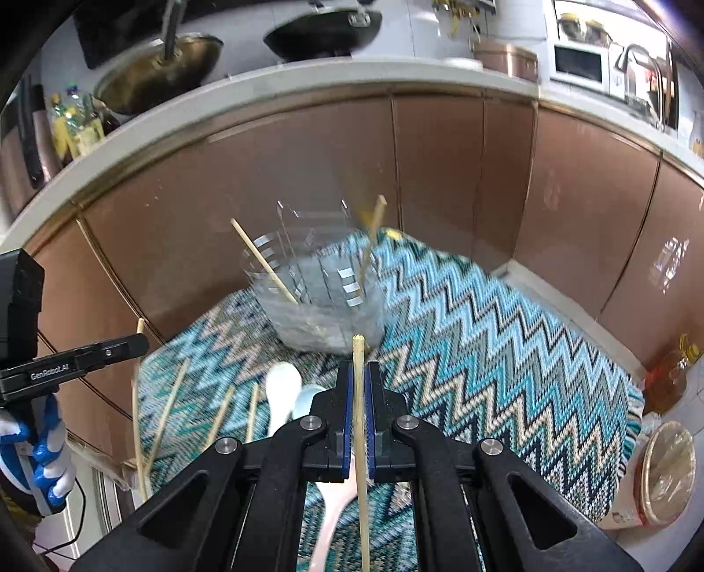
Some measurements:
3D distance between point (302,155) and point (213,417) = 15.9 inches
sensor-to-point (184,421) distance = 10.8 inches
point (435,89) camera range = 16.3 inches
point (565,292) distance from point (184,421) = 46.1 inches
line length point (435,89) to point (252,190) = 16.4 inches
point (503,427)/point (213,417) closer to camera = point (503,427)
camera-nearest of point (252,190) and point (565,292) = point (252,190)
